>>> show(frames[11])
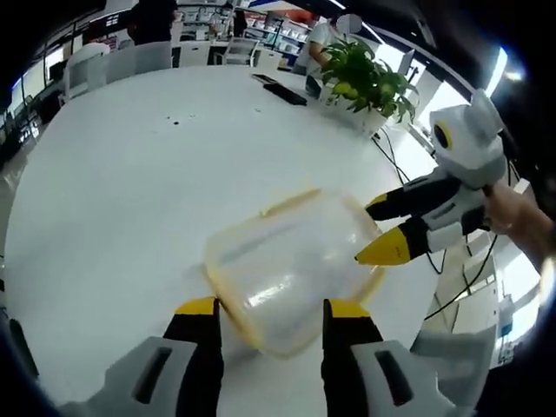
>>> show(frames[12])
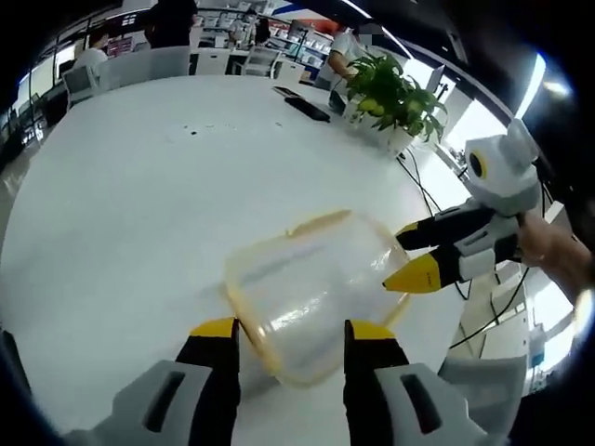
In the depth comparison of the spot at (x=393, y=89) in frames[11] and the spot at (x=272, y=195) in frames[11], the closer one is the spot at (x=272, y=195) in frames[11].
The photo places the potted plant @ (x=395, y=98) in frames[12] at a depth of 0.438 m.
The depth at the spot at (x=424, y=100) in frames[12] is 0.401 m.
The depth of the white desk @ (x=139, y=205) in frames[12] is 0.191 m.
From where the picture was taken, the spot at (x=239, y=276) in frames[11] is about 0.170 m away.
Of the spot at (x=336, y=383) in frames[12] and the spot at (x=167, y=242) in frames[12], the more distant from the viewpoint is the spot at (x=167, y=242) in frames[12].
